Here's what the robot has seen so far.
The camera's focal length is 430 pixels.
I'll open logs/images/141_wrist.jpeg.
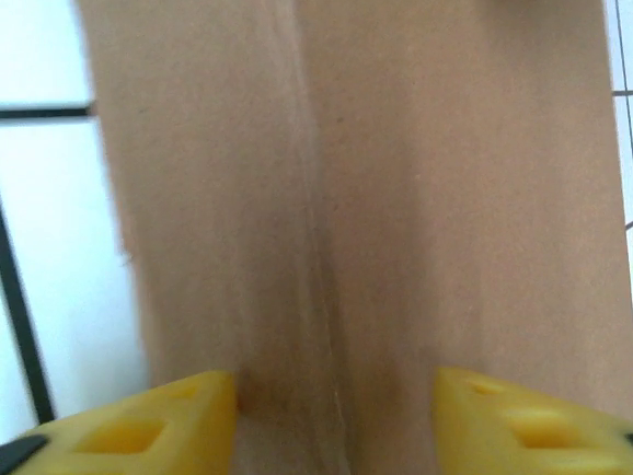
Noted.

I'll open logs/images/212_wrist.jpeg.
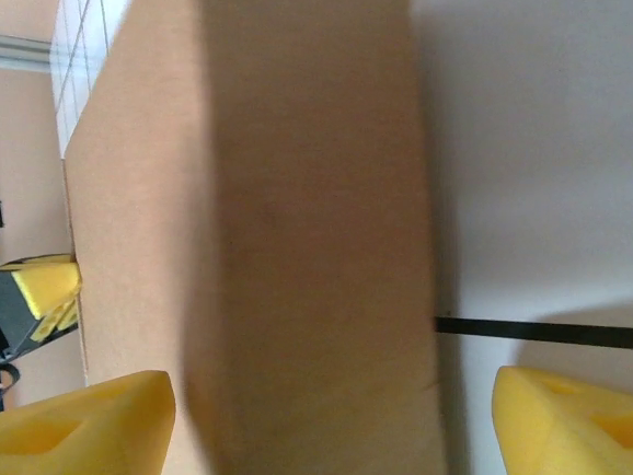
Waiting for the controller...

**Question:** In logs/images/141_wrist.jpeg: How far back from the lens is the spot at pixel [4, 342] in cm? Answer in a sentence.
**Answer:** By my estimate, the spot at pixel [4, 342] is 9.6cm from the camera.

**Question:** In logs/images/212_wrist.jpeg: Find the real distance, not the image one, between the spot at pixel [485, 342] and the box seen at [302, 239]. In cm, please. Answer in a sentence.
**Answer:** From the spot at pixel [485, 342] to the box seen at [302, 239] it is 5.3cm.

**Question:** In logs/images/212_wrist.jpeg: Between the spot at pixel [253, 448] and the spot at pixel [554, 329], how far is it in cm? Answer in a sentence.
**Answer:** A string stretched from the spot at pixel [554, 329] to the spot at pixel [253, 448] would measure 6.5cm.

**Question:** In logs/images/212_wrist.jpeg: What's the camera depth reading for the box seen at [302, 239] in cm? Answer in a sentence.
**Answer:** The box seen at [302, 239] has a depth from the camera of 8.6cm.

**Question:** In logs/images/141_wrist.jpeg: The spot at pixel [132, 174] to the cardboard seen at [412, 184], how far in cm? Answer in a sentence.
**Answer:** Measured point to point, the spot at pixel [132, 174] and the cardboard seen at [412, 184] are 6.6cm apart.

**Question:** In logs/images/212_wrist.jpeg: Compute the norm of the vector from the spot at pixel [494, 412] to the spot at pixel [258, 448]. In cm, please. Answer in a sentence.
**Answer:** The spot at pixel [494, 412] and the spot at pixel [258, 448] are 5.1cm apart.

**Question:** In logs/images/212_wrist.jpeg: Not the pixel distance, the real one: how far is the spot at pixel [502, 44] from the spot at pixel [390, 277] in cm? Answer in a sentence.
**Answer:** The distance of the spot at pixel [502, 44] from the spot at pixel [390, 277] is about 5.6cm.

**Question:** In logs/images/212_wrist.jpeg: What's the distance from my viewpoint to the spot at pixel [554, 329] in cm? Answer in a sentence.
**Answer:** The camera's distance to the spot at pixel [554, 329] comes out to 8.9cm.

